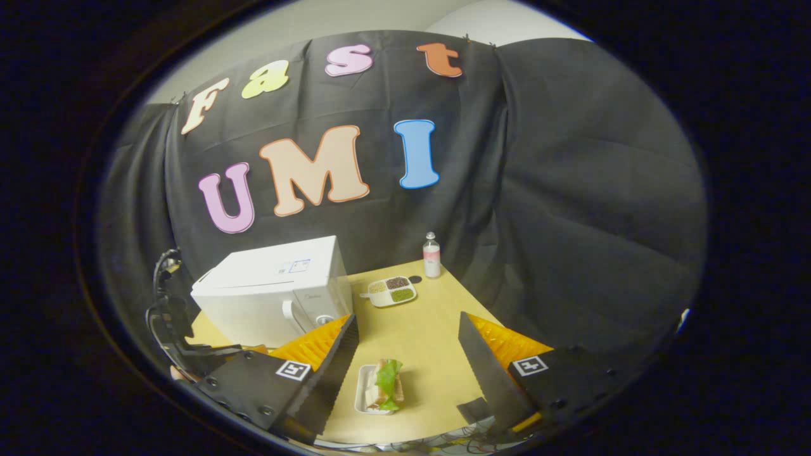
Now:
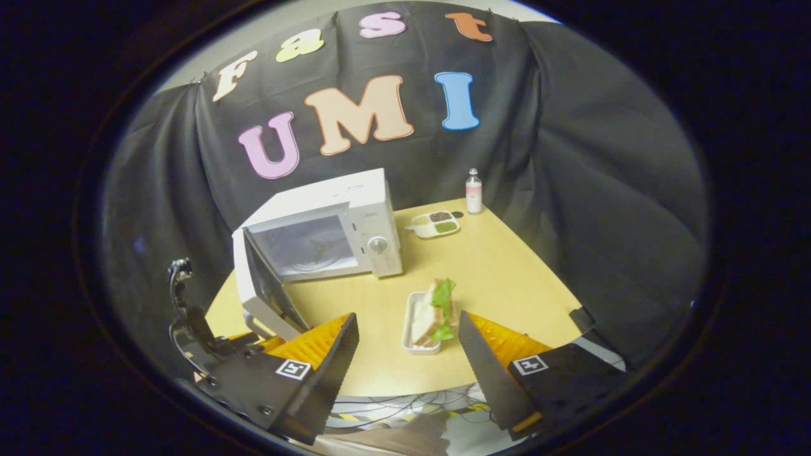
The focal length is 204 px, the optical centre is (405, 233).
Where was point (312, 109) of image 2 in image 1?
[266, 162]
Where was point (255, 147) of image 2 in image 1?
[213, 197]
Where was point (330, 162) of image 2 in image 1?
[285, 221]
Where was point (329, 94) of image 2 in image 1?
[283, 146]
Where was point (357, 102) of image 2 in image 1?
[312, 158]
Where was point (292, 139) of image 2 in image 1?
[247, 193]
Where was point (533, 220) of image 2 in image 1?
[497, 273]
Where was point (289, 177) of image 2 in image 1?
[245, 233]
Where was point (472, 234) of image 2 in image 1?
[429, 301]
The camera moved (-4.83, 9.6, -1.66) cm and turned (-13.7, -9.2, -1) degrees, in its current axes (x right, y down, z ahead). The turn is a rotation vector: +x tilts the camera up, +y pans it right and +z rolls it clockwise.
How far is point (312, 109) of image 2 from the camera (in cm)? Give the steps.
Same point in image 1: (266, 162)
Lens distortion: too large to triangulate
Depth by eye ≈ 55.3 cm
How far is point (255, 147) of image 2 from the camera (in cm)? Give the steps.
Same point in image 1: (213, 197)
Lens distortion: too large to triangulate
Depth by eye ≈ 61.0 cm
